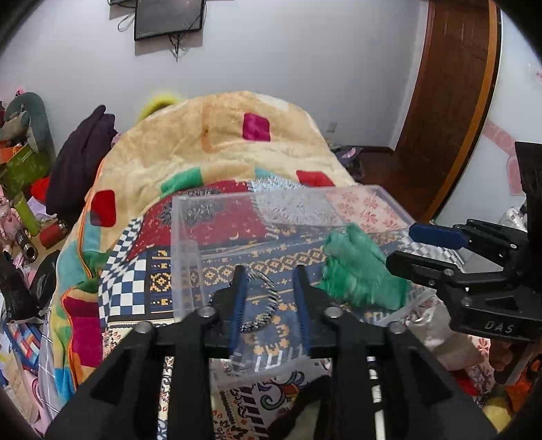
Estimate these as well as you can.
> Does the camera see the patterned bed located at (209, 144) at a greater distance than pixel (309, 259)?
Yes.
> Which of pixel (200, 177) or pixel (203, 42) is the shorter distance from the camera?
Pixel (200, 177).
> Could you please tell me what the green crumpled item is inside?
A clear plastic bin
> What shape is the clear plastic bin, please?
It is rectangular with an open top.
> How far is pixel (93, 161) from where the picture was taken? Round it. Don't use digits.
Forty-four centimetres.
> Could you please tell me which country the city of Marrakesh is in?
Morocco
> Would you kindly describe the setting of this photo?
It is a cluttered bedroom with a bed covered in colourful patchwork bedding.
